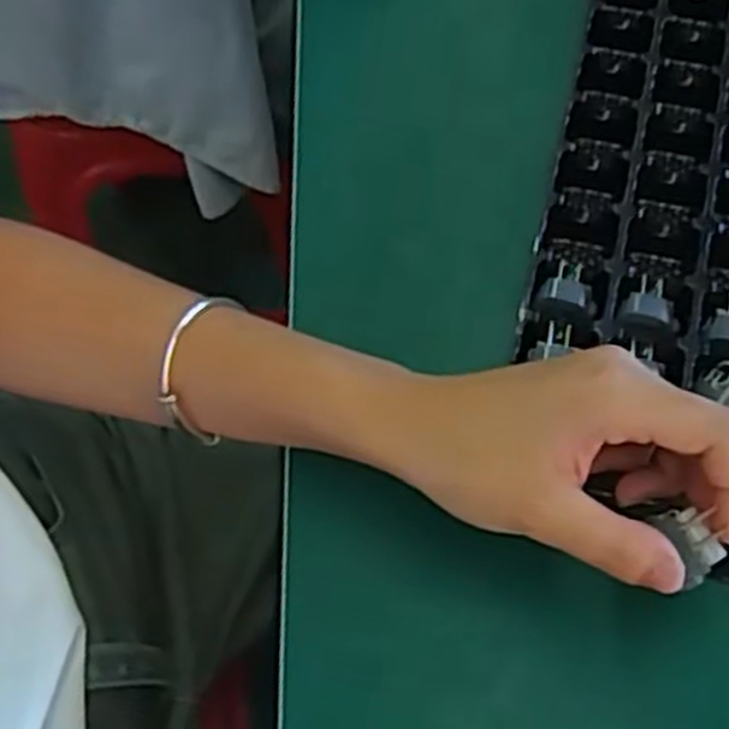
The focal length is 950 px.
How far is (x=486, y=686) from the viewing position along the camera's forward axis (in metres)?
0.381

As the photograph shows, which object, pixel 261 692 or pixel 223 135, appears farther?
pixel 223 135

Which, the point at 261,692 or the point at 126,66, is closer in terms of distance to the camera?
the point at 261,692

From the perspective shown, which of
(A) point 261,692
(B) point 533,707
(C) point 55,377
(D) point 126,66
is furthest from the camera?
(D) point 126,66

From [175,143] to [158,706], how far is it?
46.2 cm

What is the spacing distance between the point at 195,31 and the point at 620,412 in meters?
0.530

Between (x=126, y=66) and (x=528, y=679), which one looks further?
(x=126, y=66)

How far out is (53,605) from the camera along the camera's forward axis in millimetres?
422

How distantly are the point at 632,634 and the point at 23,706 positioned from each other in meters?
0.246

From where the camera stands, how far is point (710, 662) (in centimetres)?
37.9

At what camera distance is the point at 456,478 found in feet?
1.130

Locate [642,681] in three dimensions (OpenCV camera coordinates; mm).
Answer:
(112, 127, 378)

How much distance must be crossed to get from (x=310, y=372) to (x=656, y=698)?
18.9 cm

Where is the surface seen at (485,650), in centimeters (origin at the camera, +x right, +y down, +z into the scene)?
(4.9, 11.6, 38.7)

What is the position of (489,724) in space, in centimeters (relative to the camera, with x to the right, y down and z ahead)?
(4.9, 14.1, 37.5)

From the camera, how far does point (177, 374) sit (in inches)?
15.46

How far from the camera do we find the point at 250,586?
23.55 inches

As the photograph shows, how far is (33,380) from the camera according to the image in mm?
424

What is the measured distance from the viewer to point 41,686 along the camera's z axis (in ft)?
1.323

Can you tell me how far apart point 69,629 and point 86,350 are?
120mm

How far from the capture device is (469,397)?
347 mm

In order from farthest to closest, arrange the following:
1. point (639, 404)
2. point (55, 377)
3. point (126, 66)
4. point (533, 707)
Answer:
point (126, 66) > point (55, 377) > point (533, 707) > point (639, 404)

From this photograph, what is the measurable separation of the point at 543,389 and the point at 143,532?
294 mm
